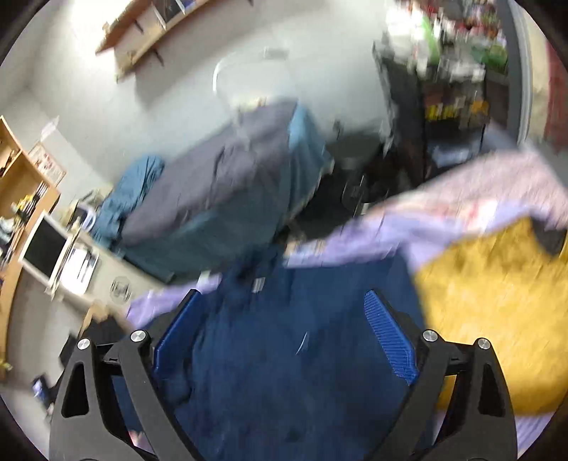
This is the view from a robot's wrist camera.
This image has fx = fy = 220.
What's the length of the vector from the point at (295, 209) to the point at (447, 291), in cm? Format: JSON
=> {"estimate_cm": 81.6}
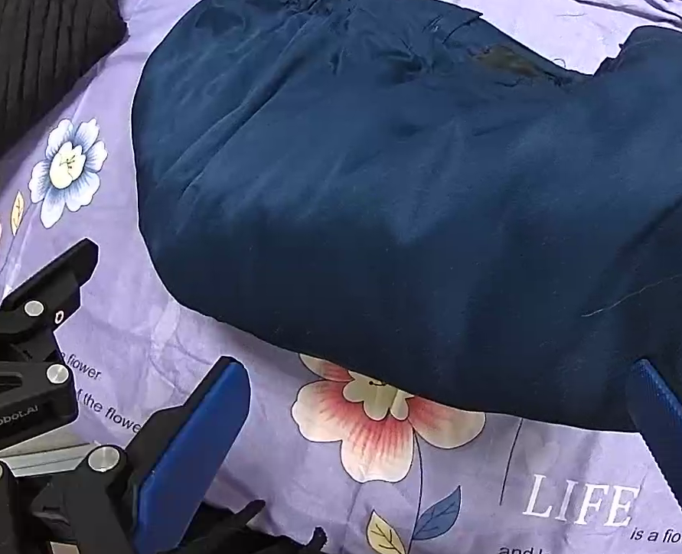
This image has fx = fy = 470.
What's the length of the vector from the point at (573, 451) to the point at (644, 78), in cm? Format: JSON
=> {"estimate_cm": 32.6}
